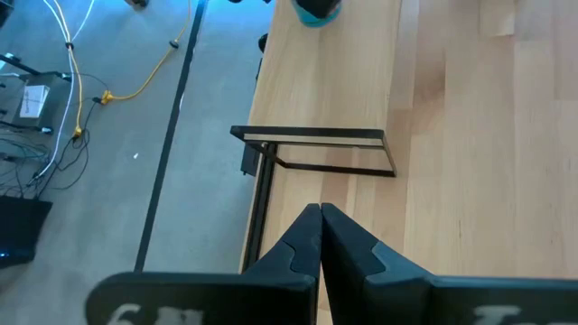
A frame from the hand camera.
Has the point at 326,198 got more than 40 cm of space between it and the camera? Yes
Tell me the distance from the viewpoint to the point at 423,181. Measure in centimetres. 45 cm
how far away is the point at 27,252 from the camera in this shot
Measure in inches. 82 in
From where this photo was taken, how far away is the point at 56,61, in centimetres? 277 cm
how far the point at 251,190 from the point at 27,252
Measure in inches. 73 in
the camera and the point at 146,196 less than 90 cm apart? No
